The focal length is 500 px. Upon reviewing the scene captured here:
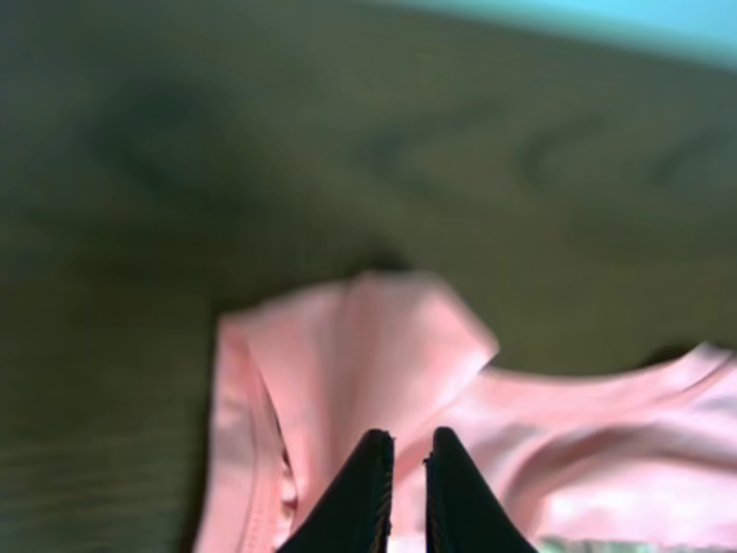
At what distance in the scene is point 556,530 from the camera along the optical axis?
22.1 centimetres

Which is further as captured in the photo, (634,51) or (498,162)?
(634,51)

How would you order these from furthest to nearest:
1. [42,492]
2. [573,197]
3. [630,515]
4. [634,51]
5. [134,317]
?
[634,51], [573,197], [630,515], [134,317], [42,492]

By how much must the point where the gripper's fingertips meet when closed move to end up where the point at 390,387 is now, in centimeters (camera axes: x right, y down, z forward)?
(0.3, 1.1, 10.6)

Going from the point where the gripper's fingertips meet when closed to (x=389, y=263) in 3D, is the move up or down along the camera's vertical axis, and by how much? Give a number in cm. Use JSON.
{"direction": "up", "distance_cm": 4.0}

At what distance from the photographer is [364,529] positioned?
6.4cm

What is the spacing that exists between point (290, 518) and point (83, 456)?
0.248 ft

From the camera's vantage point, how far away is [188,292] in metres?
0.203

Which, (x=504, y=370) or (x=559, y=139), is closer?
(x=504, y=370)

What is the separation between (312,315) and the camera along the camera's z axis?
21.5 centimetres

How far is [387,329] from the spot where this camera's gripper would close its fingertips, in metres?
0.114

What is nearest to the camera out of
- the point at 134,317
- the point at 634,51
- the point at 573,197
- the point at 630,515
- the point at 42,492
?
the point at 42,492

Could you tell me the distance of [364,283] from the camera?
0.225 metres

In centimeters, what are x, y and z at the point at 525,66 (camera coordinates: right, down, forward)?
(9.9, -13.2, 30.6)

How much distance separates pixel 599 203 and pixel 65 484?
29.4 cm

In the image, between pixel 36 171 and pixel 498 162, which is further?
pixel 498 162

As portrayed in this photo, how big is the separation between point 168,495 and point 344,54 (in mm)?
217

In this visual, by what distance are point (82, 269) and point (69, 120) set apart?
62mm

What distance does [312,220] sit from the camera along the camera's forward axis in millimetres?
229

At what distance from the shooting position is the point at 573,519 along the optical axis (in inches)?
8.89

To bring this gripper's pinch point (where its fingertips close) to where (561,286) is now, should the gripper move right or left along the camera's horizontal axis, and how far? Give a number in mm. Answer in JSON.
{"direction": "right", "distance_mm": 100}

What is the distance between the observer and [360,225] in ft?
0.775

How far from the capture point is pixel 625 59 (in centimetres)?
34.4

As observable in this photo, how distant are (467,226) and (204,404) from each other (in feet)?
0.491

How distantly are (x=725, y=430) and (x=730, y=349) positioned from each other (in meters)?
0.054

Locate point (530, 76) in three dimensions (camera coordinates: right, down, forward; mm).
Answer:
(102, -125, 305)

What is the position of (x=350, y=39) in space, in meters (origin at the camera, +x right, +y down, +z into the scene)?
(-0.009, -0.126, 0.265)
